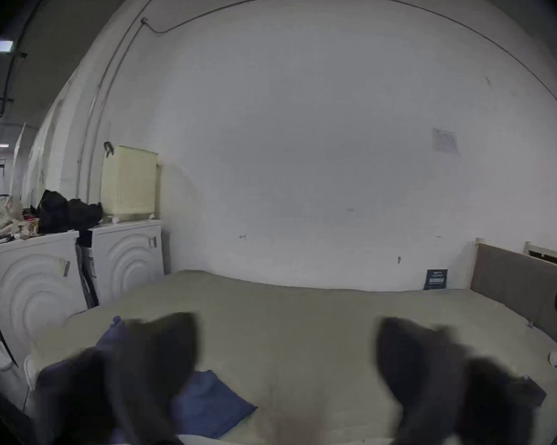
(1) Which object, the spot at [316, 304] or the spot at [292, 99], has more distance to the camera?
Solution: spot at [292, 99]
(2) What distance separates the spot at [327, 228] from the camera (m)? Just the number.
Solution: 1.100
(3) Estimate how far from the lens the spot at [364, 240] is. Answer in m. Just the number.
Solution: 1.056
(4) Find the depth of the spot at [417, 159]. Answer in m. Just the number.
Solution: 0.954
(5) Depth of the spot at [340, 153] from the viewer (m)? Just the number.
Solution: 1.062
(6) Let me know the depth of the spot at [358, 288]. Answer in m. Just the number.
Solution: 1.063
(7) How distant is the spot at [292, 99] from the spot at [417, 159] (m)? Just the number.
Solution: 0.869
